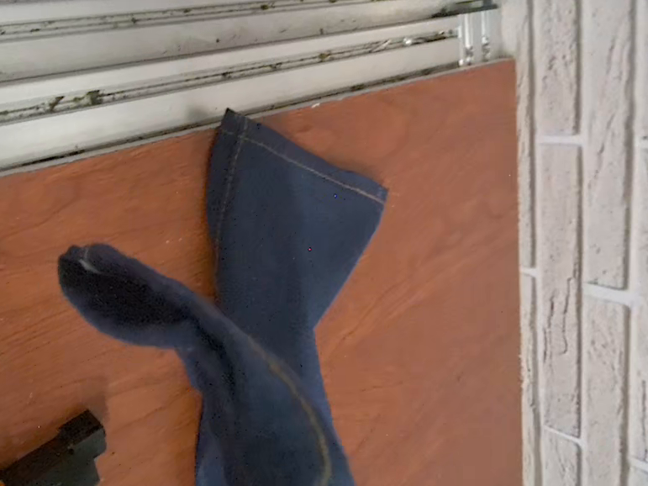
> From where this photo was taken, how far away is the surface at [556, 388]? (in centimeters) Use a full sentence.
From the lens, the surface at [556, 388] is about 68.9 cm away.
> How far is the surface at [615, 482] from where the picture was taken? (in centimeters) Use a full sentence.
The z-distance from the camera to the surface at [615, 482] is 67.9 cm.
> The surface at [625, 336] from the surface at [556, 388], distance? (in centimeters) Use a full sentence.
The 3D distance between the surface at [625, 336] and the surface at [556, 388] comes to 10.8 cm.
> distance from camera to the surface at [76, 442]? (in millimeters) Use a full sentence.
The surface at [76, 442] sits 308 mm from the camera.
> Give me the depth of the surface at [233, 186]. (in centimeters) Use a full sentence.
In camera coordinates, the surface at [233, 186] has a depth of 36.2 cm.
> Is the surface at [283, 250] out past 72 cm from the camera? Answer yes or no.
no
